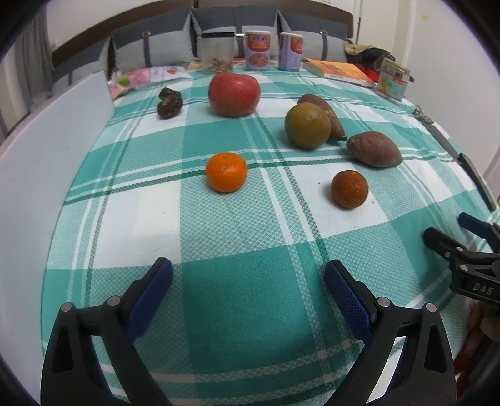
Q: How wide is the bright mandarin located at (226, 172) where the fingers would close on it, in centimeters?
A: 3
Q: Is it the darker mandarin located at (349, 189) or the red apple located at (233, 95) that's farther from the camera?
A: red apple
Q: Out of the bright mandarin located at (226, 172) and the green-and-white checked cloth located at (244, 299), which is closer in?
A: green-and-white checked cloth
